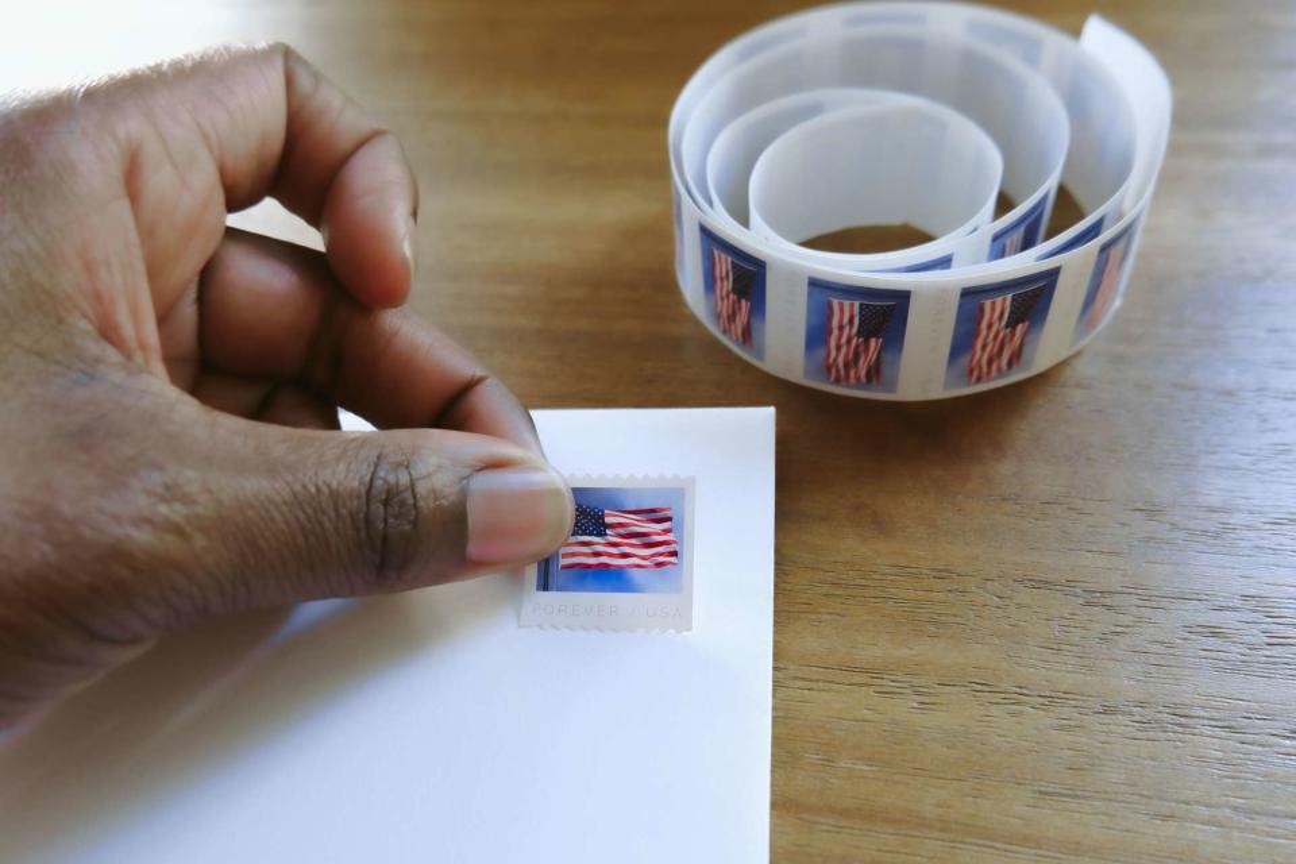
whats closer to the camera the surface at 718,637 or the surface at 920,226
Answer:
The surface at 718,637
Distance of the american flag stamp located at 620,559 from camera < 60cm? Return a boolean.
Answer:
True
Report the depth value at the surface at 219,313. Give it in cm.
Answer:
Roughly 24.4cm
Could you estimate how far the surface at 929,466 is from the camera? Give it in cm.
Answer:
Roughly 24.1cm
